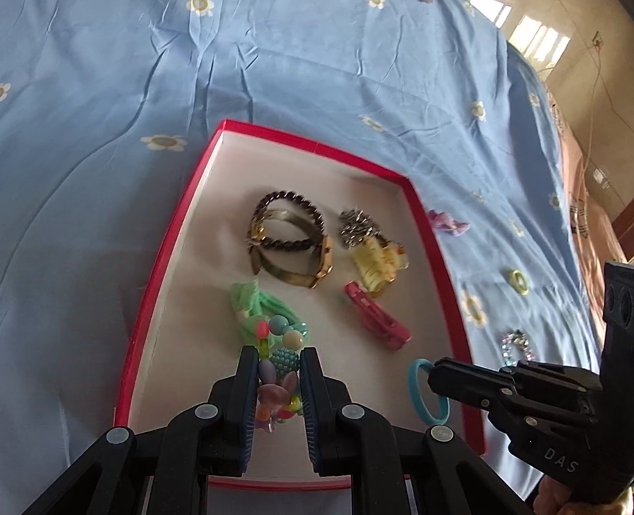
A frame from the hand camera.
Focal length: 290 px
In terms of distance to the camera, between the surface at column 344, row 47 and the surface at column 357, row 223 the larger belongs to the surface at column 344, row 47.
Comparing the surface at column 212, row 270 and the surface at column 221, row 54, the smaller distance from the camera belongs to the surface at column 212, row 270.
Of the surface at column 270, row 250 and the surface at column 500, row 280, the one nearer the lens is the surface at column 270, row 250.
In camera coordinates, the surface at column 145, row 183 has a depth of 188 mm.
